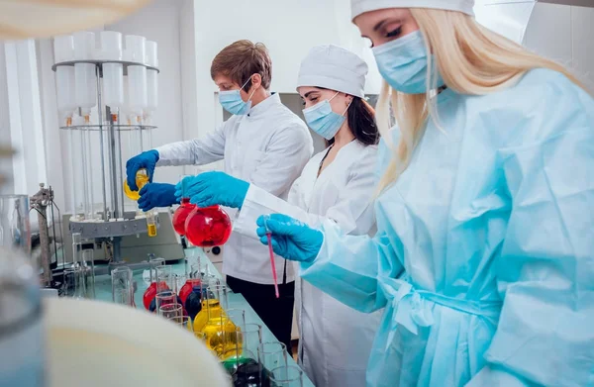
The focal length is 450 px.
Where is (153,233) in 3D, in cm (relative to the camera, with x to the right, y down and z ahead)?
(-60, 17, 191)

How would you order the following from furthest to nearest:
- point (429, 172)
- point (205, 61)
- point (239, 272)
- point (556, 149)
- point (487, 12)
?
point (205, 61) → point (487, 12) → point (239, 272) → point (429, 172) → point (556, 149)

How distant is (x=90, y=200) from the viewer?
75.9 inches

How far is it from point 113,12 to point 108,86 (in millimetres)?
1623

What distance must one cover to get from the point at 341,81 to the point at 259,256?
2.71 feet

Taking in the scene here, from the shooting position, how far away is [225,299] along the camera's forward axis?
1.23 metres

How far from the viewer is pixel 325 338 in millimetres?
1478

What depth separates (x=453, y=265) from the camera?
0.85 meters

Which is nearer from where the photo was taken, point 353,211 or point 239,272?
point 353,211

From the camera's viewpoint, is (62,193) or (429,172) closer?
(429,172)

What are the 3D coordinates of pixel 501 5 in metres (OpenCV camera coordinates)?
(1.07, -0.98, 2.36)

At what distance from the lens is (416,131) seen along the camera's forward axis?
106 centimetres

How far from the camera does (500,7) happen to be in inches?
93.4

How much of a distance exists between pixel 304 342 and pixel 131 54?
127 cm

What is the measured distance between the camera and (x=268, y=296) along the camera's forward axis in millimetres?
1990

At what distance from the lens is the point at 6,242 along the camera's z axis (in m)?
0.35

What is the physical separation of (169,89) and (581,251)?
326 centimetres

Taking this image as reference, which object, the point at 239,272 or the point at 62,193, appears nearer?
the point at 239,272

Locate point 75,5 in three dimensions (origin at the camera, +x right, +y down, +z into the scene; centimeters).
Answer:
(-12, -10, 25)

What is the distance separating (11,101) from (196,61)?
1.73m

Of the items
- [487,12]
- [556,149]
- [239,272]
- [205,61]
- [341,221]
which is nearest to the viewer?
[556,149]

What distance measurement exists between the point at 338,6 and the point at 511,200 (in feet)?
8.67

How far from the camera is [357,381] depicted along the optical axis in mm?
1457
